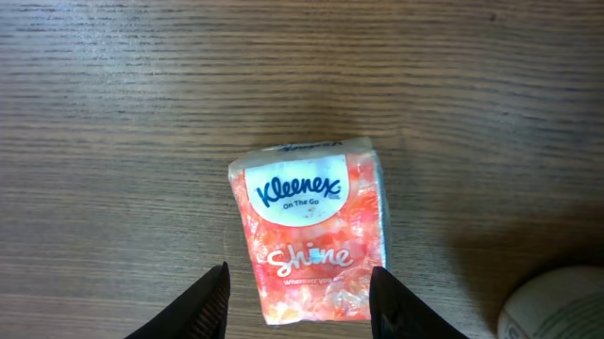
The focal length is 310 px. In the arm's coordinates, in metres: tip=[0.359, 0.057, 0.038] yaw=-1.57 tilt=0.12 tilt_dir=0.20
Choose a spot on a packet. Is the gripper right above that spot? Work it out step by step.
Packet: at (307, 186)
Going straight down, the gripper lands at: (299, 247)
Offset right in the picture ≈ 0.002 m
Offset up in the picture ≈ 0.024 m
Picture right, in the arm's axes = (cos(yaw), sin(yaw)) = (cos(-1.57), sin(-1.57)) = (0.001, -1.000)
Picture up, in the arm's axes = (-sin(yaw), cos(yaw)) = (1.000, 0.001)
Move = offset right × picture right + offset up × picture up = 0.002 × (0.001, -1.000) + 0.024 × (1.000, 0.001) = (0.024, -0.002) m
Goal = tip + move = (0.359, 0.057) + (0.024, -0.002) = (0.383, 0.055) m
Length of the move = √(0.024² + (-0.002)²) = 0.024 m
Lined up (within 0.02 m)? 0.024 ≥ 0.02, so no
